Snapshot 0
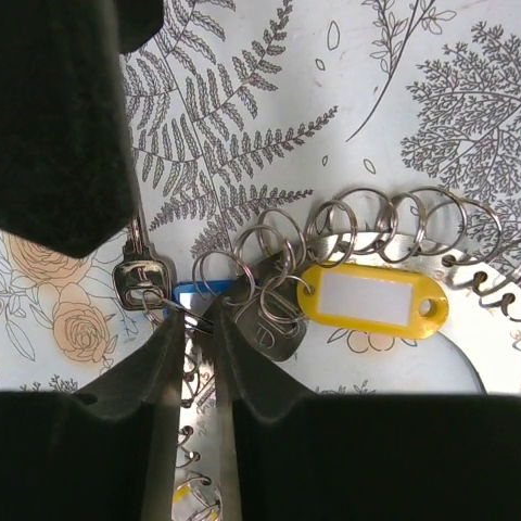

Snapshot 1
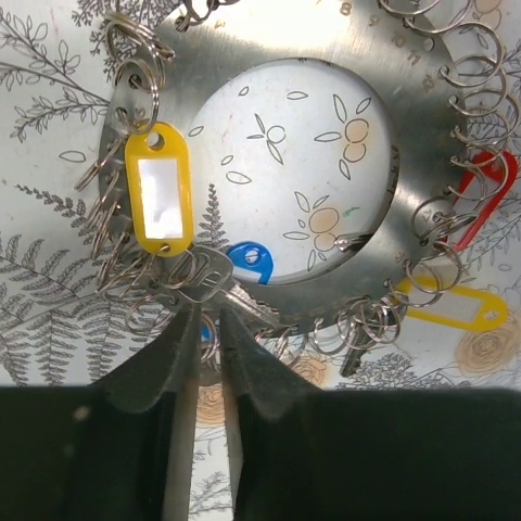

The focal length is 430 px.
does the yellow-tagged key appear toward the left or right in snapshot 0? Right
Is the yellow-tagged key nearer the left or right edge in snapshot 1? Left
